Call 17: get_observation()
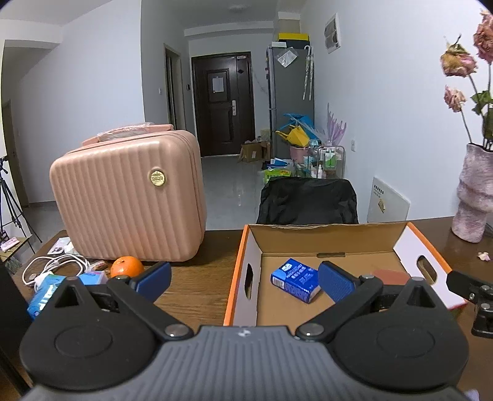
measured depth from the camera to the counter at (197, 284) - 378 mm
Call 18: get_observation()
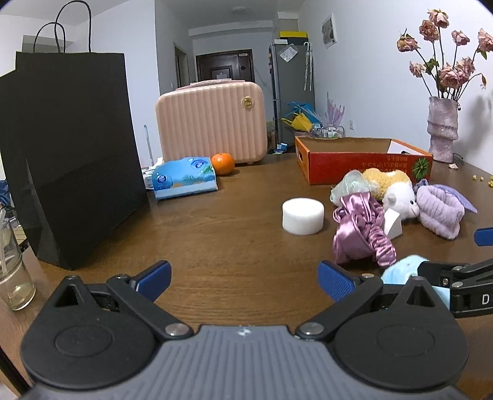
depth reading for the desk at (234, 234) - 331 mm
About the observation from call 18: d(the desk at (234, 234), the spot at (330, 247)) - 137 mm
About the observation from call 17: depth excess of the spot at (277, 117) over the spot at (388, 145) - 1574 mm
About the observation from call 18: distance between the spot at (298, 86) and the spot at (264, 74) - 1865 mm
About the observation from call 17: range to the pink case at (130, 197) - 355 mm
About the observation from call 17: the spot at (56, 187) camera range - 342 mm
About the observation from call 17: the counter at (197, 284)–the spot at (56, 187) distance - 341 mm
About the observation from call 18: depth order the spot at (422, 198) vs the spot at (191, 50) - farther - the spot at (191, 50)
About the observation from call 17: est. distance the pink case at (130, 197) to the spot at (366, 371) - 392 mm
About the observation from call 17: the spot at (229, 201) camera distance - 2681 mm
